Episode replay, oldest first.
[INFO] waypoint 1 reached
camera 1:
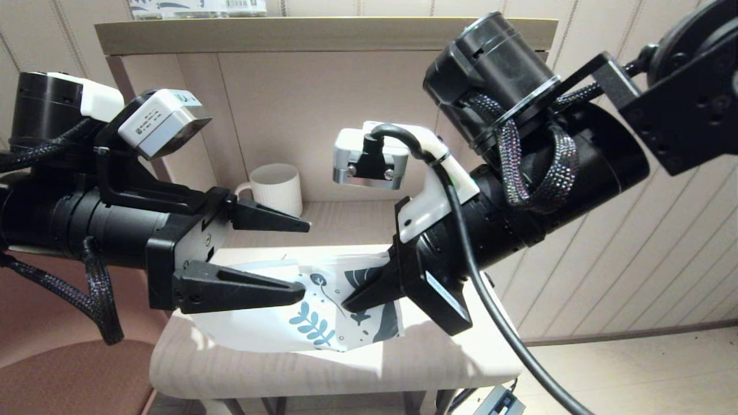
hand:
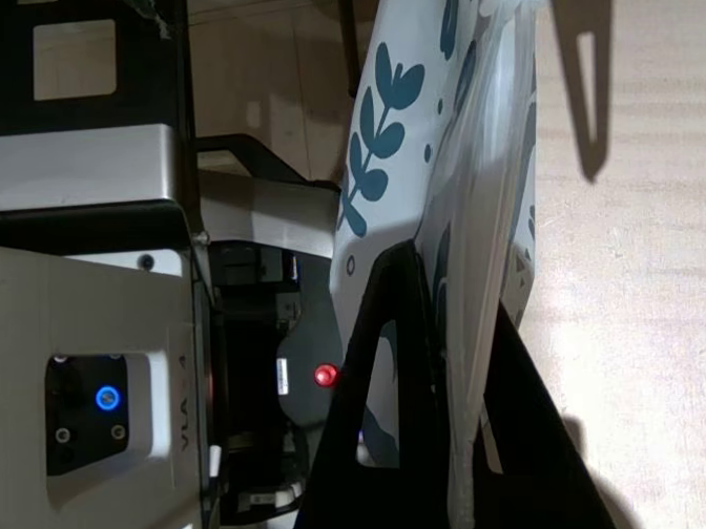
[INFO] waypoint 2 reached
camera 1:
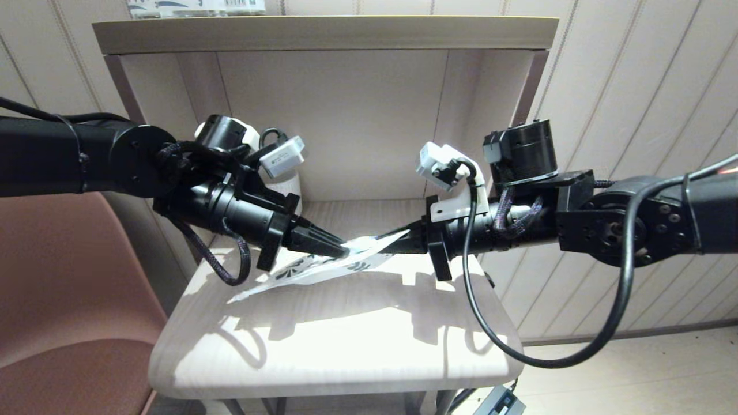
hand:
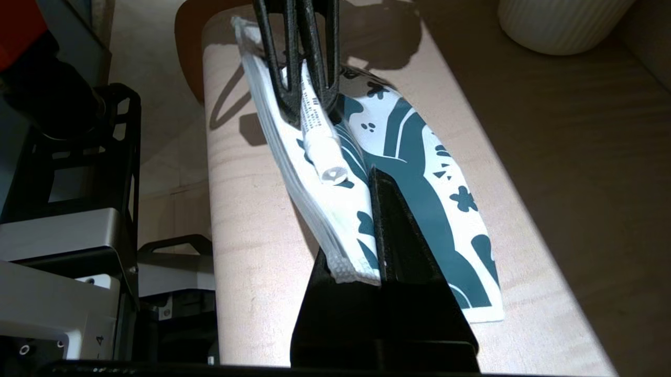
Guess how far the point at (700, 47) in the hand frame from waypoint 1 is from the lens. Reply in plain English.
Depth: 25.7 centimetres.
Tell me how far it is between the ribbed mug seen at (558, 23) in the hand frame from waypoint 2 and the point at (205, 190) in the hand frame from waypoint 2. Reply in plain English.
About 107.0 centimetres, straight-line.
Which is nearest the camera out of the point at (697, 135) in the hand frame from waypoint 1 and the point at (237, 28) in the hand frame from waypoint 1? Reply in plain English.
Should be the point at (697, 135) in the hand frame from waypoint 1.
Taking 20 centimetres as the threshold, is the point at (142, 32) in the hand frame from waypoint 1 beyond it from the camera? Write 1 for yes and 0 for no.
1
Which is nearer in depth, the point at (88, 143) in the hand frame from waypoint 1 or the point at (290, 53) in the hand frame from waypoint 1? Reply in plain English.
The point at (88, 143) in the hand frame from waypoint 1, I think.
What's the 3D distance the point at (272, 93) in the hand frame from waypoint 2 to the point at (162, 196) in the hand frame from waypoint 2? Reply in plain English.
About 115.2 centimetres.
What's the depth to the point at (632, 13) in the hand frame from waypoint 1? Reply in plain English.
About 26.3 centimetres.
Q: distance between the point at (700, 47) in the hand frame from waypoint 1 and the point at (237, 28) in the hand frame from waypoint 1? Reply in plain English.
~96.3 centimetres
